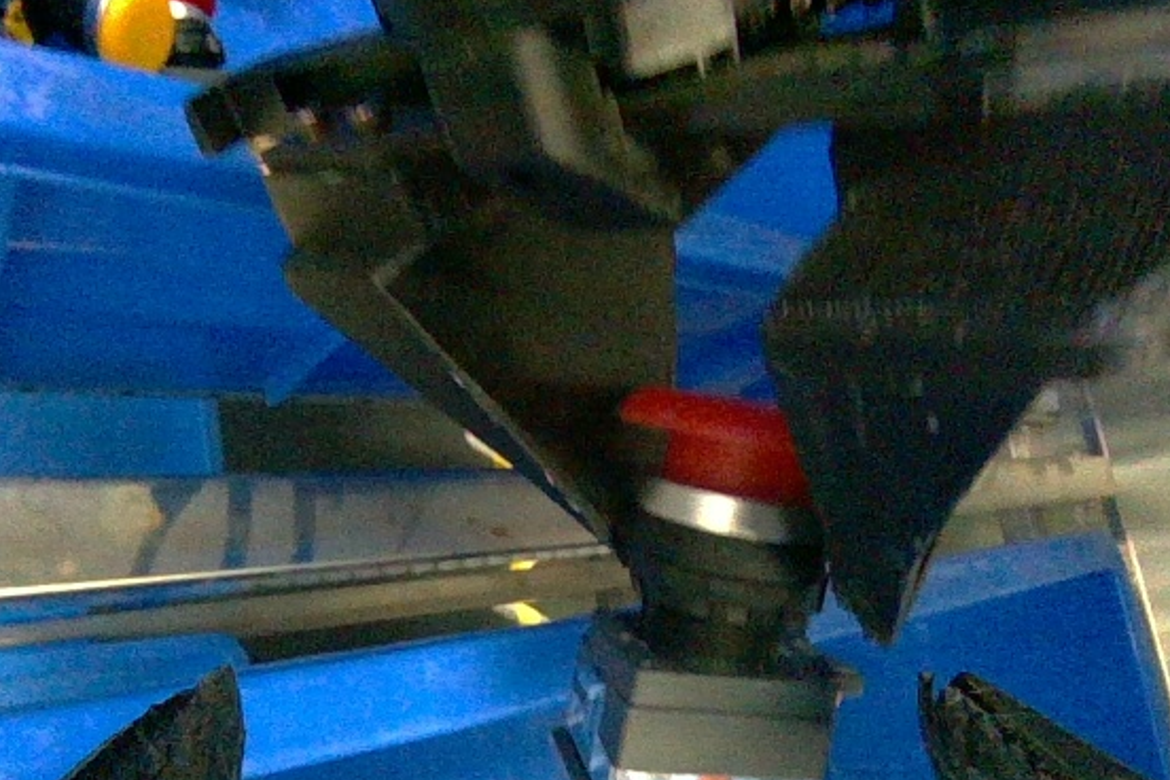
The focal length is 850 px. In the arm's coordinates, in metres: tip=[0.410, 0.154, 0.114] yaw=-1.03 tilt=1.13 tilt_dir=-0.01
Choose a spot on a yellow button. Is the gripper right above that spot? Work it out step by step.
Yellow button: at (136, 30)
Going straight down, the gripper lands at: (262, 732)
Offset right in the image ≈ -0.010 m
Offset up in the image ≈ 0.240 m
Image right, in the arm's axes = (cos(yaw), sin(yaw)) = (cos(-1.03), sin(-1.03)) = (0.515, -0.857)
Image up, in the arm's axes = (-sin(yaw), cos(yaw)) = (0.857, 0.515)
Move = offset right · image right + offset up · image up = -0.010 · (0.515, -0.857) + 0.240 · (0.857, 0.515) = (0.201, 0.132) m
Goal = tip + move = (0.410, 0.154) + (0.201, 0.132) = (0.611, 0.286) m
Distance to move = √(0.201² + 0.132²) = 0.240 m
Lined up (within 0.02 m)? 0.240 ≥ 0.02, so no
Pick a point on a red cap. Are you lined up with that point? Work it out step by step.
Red cap: at (730, 448)
Going straight down, the gripper lands at: (262, 732)
Offset right in the image ≈ 0.016 m
Offset up in the image ≈ 0.034 m
Image right, in the arm's axes = (cos(yaw), sin(yaw)) = (cos(-1.03), sin(-1.03)) = (0.515, -0.857)
Image up, in the arm's axes = (-sin(yaw), cos(yaw)) = (0.857, 0.515)
Move = offset right · image right + offset up · image up = 0.016 · (0.515, -0.857) + 0.034 · (0.857, 0.515) = (0.037, 0.004) m
Goal = tip + move = (0.410, 0.154) + (0.037, 0.004) = (0.447, 0.158) m
Distance to move = √(0.037² + 0.004²) = 0.037 m
Lined up (within 0.02 m)? 0.037 ≥ 0.02, so no
